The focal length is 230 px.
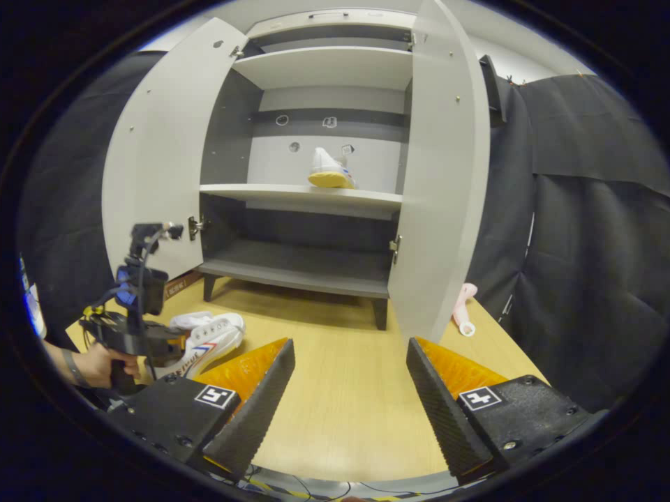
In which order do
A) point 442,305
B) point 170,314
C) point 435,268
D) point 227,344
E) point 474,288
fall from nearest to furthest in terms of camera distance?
point 442,305, point 435,268, point 227,344, point 170,314, point 474,288

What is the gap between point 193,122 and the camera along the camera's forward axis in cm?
34.1

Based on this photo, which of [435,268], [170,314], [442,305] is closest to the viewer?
[442,305]

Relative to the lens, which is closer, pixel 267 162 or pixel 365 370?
pixel 365 370

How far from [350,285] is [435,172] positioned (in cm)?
30.7

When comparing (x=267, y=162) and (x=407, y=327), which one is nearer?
(x=407, y=327)

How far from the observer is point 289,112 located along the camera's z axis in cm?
60.5

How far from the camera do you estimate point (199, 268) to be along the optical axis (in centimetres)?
47.2

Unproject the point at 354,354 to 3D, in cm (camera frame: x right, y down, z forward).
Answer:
(3.5, 22.8, 39.1)

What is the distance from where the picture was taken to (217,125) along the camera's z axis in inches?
17.13

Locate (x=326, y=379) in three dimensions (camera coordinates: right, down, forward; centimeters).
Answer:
(-1.9, 24.8, 32.2)

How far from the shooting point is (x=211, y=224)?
0.52 meters

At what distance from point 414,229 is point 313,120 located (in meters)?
0.58

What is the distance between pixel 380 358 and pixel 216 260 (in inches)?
18.33

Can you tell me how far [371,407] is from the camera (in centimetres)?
25.9

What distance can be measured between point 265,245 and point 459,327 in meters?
0.60

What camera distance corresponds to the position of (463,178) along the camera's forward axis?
0.487 ft

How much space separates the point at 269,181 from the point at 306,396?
68.0cm

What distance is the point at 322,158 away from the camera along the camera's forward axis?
1.208 ft

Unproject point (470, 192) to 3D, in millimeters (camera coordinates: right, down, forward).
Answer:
(99, -51, 138)

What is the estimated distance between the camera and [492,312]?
37.46 inches

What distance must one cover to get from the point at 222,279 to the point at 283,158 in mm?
487
